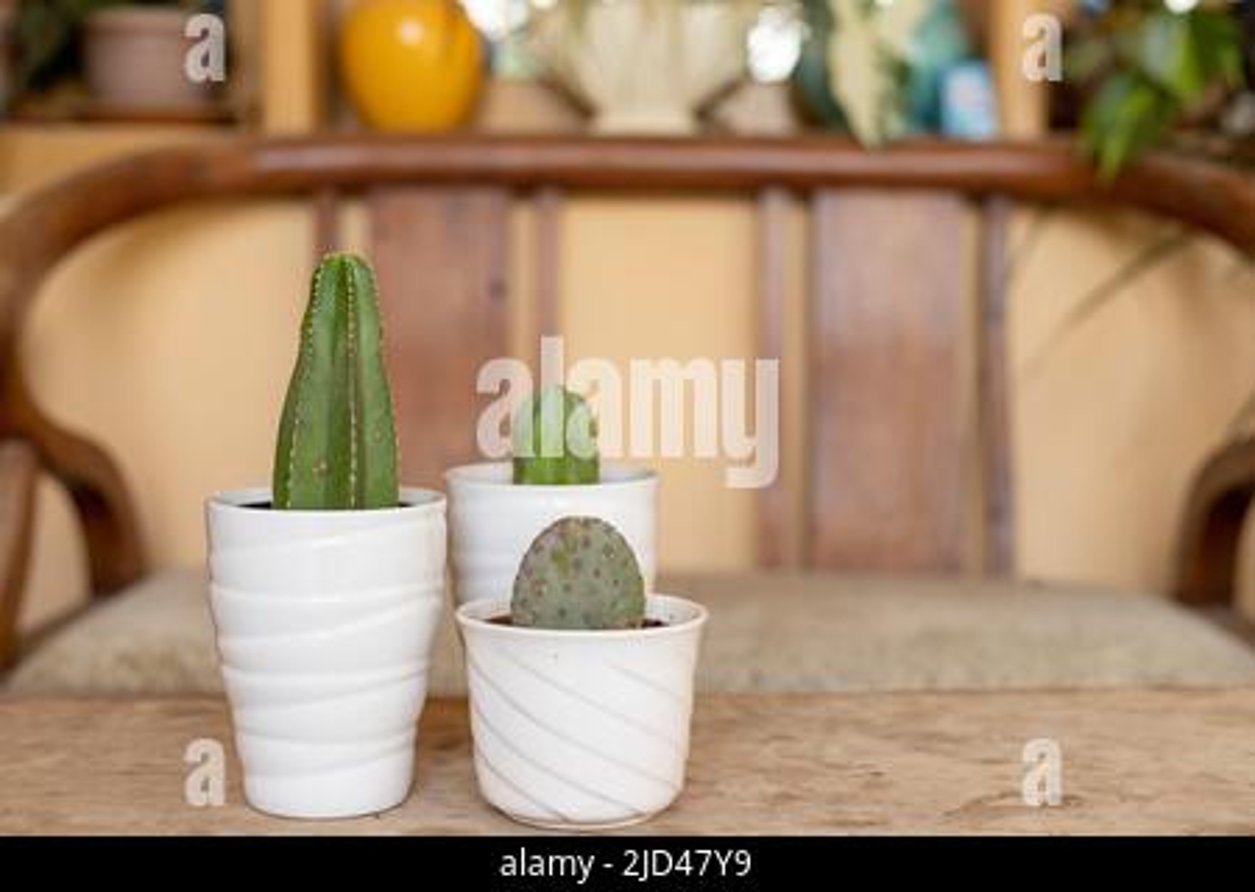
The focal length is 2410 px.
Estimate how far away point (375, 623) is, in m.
0.95
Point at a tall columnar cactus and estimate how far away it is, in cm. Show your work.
Pixel: (338, 400)
Edge pixels: (333, 508), (347, 255)
Size in the image = √((347 − 333)² + (508 − 255)²) = 253 px
Actual size ≈ 10.1 cm
Depth = focal length × actual size ÷ size in the image = 2410 × 10.1 ÷ 253 = 96.2 cm
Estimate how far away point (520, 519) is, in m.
1.07
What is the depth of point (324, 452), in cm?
95.7
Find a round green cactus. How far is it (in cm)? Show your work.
Pixel: (578, 581)
Edge pixels: (514, 583), (640, 575)
Size in the image = √((640 − 514)² + (583 − 575)²) = 126 px
Actual size ≈ 5.0 cm
Depth = focal length × actual size ÷ size in the image = 2410 × 5.0 ÷ 126 = 95.6 cm
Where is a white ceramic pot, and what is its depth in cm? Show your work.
Pixel: (324, 645)
Edge pixels: (324, 511), (327, 815)
Size in the image = √((327 − 324)² + (815 − 511)²) = 304 px
Actual size ≈ 12.1 cm
Depth = focal length × actual size ÷ size in the image = 2410 × 12.1 ÷ 304 = 95.9 cm
